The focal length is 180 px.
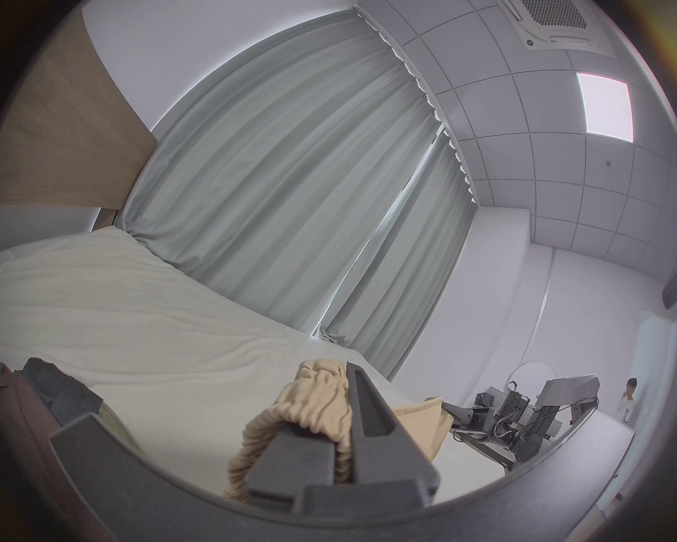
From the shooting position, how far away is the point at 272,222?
3.295 ft

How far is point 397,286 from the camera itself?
1710 millimetres

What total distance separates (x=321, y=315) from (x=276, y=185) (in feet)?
3.12

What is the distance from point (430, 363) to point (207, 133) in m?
2.77

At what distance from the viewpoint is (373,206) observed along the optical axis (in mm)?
1335

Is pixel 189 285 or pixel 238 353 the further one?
pixel 189 285

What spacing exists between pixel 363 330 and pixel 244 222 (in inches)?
52.66

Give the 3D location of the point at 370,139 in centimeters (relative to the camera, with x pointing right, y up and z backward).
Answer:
(24.0, 97.9, -116.6)

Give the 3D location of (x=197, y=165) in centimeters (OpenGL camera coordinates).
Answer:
(-72.4, 54.5, -71.3)

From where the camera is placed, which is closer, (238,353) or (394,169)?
(238,353)

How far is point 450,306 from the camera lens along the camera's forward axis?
203.8 cm

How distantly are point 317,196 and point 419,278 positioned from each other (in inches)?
52.90

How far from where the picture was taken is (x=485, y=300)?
1.80 meters

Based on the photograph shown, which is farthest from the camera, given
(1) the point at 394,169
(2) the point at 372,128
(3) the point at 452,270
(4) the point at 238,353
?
(3) the point at 452,270

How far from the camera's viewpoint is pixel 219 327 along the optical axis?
2.063ft

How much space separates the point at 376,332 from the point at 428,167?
1728 millimetres

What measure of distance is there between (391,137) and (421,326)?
204.6 cm

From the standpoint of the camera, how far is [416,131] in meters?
1.36

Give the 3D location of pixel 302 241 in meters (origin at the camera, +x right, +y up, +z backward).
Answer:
(-0.227, 0.184, -1.121)

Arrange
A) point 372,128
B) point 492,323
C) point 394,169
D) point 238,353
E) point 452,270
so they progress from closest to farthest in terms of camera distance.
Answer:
point 238,353
point 372,128
point 394,169
point 492,323
point 452,270

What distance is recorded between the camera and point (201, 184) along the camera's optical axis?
0.75 metres

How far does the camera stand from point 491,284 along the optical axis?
71.57 inches

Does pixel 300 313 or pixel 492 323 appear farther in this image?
pixel 492 323
